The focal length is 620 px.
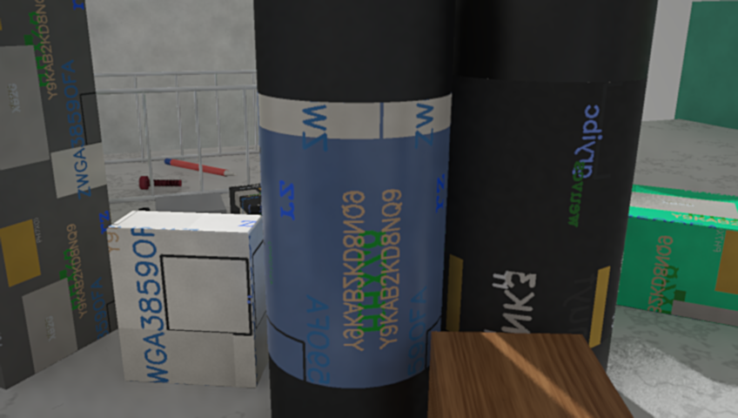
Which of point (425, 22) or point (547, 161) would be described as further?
point (547, 161)

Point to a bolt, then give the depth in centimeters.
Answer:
[157, 183], 65.5 centimeters

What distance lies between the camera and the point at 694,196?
1.413 feet

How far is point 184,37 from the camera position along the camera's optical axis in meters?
0.945

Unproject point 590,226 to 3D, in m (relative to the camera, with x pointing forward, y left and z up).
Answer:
(0.252, -0.090, -0.007)

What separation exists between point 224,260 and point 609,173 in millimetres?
174

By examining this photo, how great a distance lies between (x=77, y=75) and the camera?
1.045 ft

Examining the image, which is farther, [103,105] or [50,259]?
[103,105]

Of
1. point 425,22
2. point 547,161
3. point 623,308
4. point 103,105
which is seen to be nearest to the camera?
point 425,22

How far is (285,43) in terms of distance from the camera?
0.210 meters

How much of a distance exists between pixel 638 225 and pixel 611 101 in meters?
0.173

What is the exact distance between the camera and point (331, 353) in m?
0.238

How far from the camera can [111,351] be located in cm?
34.3

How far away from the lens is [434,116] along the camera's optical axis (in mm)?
224

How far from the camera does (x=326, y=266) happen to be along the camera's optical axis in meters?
0.227

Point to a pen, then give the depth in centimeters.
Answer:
[196, 167], 73.8 centimeters

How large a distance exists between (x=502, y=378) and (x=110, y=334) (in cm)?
24.5

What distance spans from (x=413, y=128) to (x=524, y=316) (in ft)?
0.325

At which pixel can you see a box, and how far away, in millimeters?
(191, 297), 298 millimeters

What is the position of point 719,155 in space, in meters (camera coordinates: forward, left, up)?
(0.856, -0.483, 0.074)
